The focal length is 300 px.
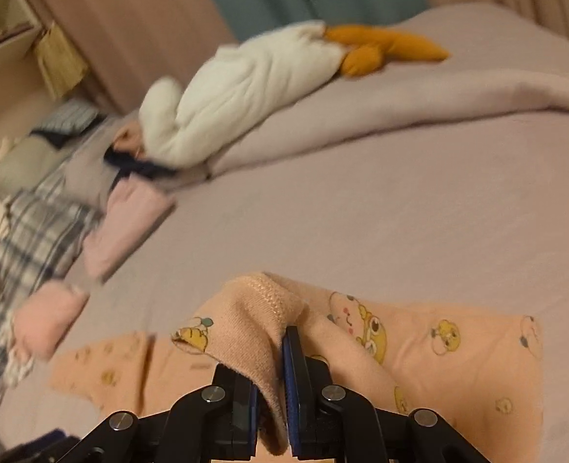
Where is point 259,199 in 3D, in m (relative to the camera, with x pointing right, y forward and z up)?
(-0.043, 0.521, 0.056)

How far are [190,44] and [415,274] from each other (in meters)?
1.394

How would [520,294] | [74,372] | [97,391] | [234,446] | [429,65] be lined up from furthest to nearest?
[429,65], [74,372], [97,391], [520,294], [234,446]

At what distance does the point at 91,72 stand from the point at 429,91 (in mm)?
1654

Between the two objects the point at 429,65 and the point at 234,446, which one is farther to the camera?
the point at 429,65

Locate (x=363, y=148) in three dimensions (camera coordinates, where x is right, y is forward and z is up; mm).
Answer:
(134, 491, 143)

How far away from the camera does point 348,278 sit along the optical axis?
31.3cm

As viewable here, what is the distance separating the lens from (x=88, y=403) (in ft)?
1.080

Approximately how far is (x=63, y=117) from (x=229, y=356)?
61.54 inches

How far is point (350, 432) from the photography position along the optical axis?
0.195ft

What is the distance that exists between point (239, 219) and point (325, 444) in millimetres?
453

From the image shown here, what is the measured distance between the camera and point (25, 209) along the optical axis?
72.3 centimetres

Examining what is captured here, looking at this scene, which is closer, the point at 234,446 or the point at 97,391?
the point at 234,446

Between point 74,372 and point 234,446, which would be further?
point 74,372

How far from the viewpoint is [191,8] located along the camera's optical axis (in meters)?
1.034

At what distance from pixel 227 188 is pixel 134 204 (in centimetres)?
23.0

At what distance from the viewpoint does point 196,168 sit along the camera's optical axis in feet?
2.212

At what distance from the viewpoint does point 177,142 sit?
23.43 inches

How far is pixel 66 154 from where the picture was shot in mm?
1037

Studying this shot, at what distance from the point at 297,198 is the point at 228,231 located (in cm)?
12.4

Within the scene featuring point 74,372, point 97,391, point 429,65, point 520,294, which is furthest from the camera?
point 429,65

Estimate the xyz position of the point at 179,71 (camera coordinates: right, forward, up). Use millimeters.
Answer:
(-494, 1267, 792)

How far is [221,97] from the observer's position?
557 mm
